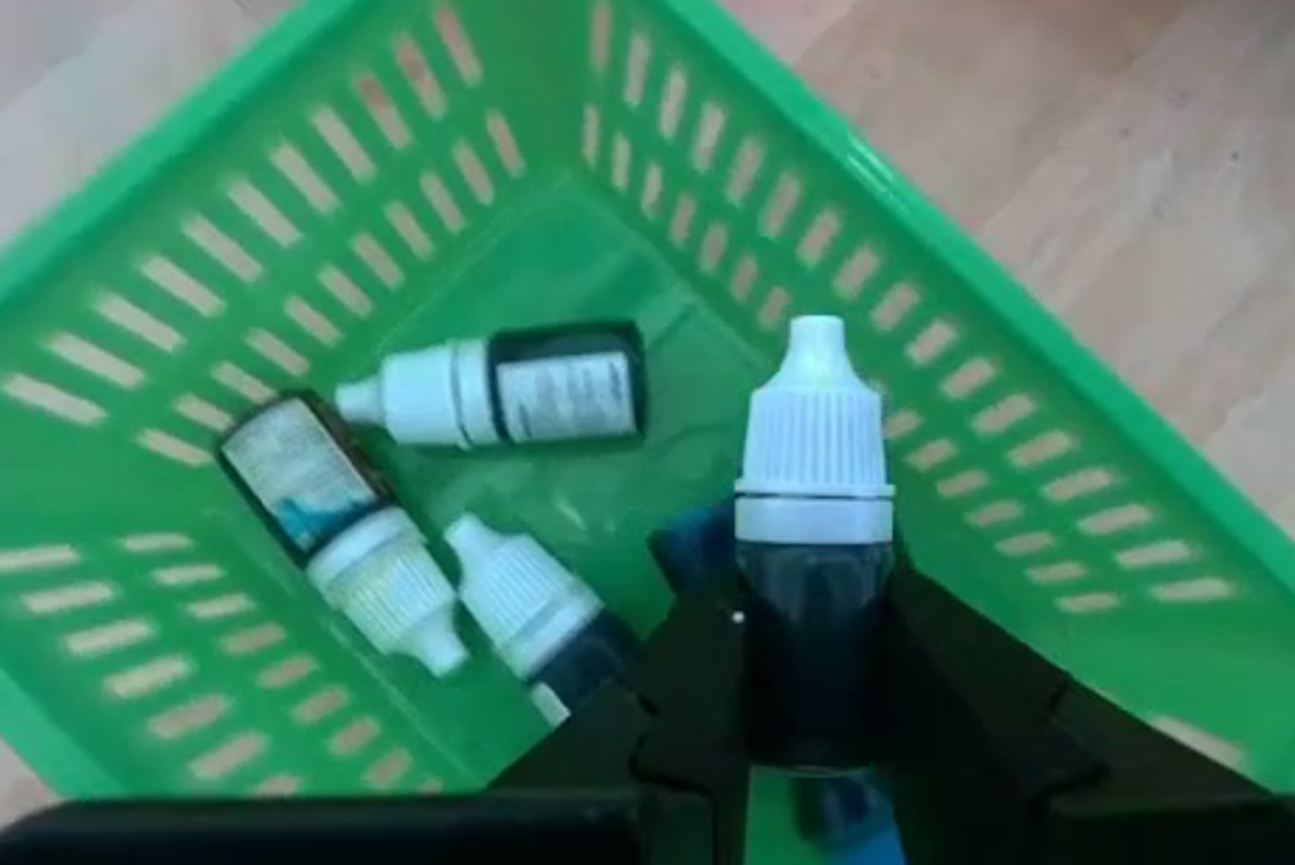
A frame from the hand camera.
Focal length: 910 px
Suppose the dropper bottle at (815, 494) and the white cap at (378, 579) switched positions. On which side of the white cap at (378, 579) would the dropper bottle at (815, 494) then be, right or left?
Left
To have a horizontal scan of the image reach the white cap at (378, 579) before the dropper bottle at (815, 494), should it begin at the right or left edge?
Left
